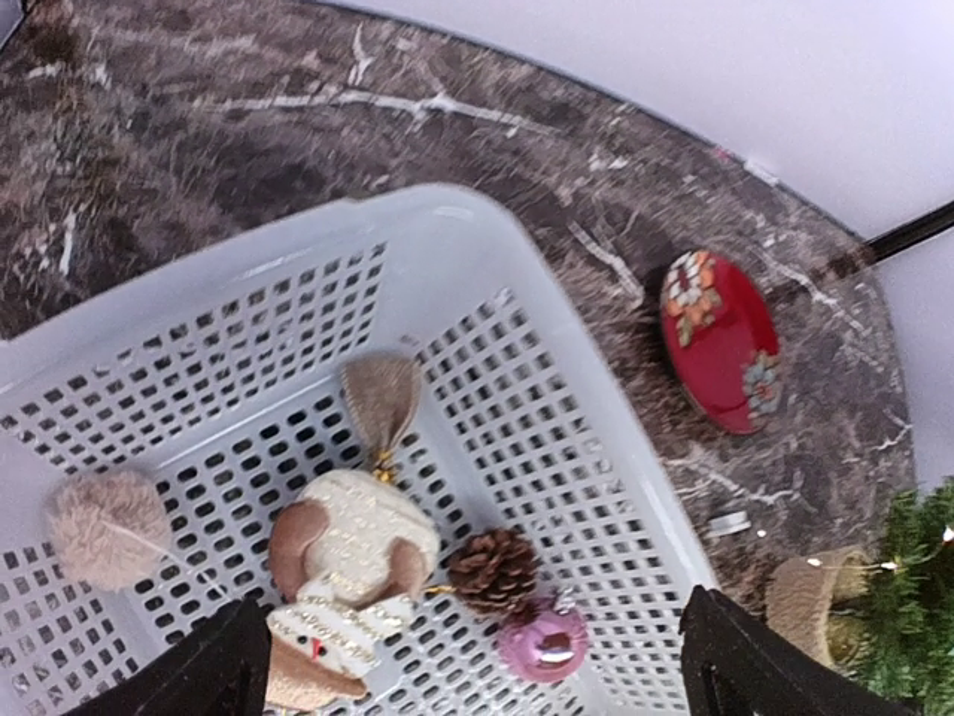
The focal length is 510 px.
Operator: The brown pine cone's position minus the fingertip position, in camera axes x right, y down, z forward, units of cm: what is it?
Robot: (1.1, 4.5, 13.6)
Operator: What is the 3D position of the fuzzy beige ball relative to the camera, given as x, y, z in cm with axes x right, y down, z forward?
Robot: (-14.0, 6.8, 16.1)
